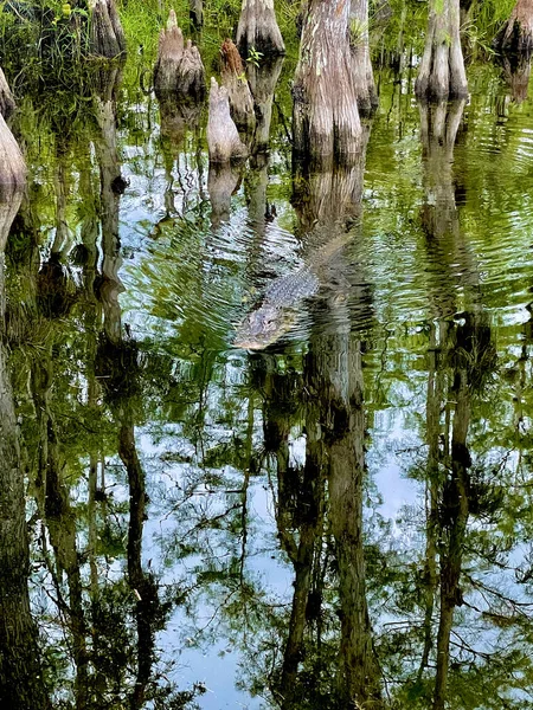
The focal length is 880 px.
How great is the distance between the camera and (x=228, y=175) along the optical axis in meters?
12.0

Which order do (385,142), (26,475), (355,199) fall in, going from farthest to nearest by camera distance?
(385,142), (355,199), (26,475)

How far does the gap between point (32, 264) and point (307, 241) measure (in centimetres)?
289

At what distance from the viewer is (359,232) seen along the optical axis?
9711 millimetres

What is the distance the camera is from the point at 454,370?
6793 mm

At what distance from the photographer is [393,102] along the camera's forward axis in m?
16.7

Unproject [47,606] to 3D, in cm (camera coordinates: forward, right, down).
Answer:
(459, -114, 131)

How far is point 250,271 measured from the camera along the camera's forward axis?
343 inches

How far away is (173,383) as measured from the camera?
6.63 m

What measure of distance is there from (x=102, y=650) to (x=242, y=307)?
4035 millimetres

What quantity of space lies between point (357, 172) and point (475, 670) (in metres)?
8.57

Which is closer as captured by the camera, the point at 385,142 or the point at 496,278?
the point at 496,278

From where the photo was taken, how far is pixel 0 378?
16.2 ft

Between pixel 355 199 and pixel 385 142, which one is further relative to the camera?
pixel 385 142

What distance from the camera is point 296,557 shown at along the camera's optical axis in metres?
5.00

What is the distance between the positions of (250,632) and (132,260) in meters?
4.93

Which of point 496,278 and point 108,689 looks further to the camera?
point 496,278

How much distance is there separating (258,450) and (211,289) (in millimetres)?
2734

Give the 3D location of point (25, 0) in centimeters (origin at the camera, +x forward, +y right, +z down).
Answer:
(1395, -381, -561)

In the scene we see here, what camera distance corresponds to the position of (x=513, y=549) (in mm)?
5098

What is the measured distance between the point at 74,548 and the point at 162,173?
25.7 feet

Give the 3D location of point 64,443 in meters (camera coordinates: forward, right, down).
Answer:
(5.97, -1.37, 0.60)

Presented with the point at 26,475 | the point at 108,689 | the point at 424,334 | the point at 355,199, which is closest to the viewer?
the point at 108,689
